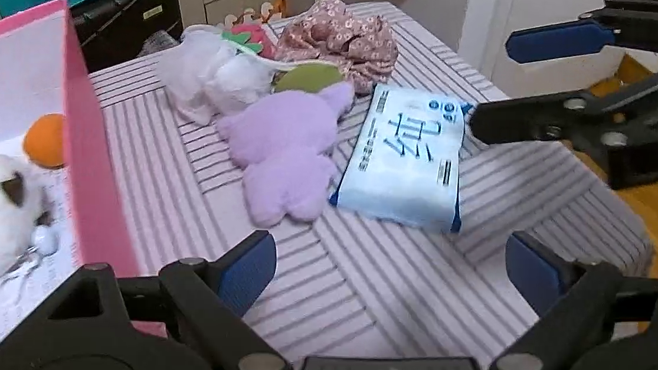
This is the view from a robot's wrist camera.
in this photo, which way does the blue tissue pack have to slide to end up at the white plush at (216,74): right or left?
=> left
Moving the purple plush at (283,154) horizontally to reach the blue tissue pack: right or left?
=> right
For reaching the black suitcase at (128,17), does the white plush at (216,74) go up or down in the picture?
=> up
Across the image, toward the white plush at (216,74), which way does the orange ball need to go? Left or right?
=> right
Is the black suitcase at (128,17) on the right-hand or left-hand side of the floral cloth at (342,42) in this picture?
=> left
